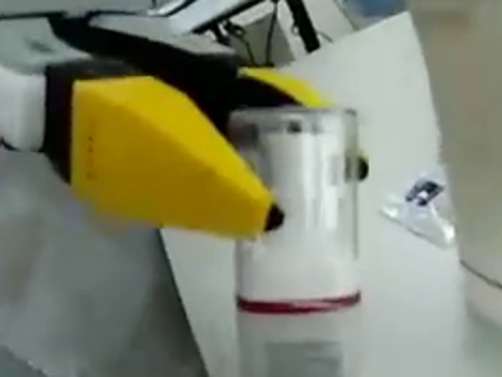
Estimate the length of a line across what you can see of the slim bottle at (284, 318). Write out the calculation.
Physical size ≈ 2.8 cm
Edges: (237, 319), (360, 318)
Size in pixels = √((360 - 237)² + (319 - 318)²) = 123 px
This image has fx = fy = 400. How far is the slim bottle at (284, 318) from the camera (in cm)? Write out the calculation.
Distance from the camera = focal length × physical size / size in pixels = 400 × 2.8 / 123 = 9.1 cm
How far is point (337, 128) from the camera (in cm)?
8.1
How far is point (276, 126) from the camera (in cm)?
7.8
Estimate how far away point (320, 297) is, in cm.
8.5
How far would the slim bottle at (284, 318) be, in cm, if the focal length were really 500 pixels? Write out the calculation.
Distance from the camera = focal length × physical size / size in pixels = 500 × 2.8 / 123 = 11.4 cm
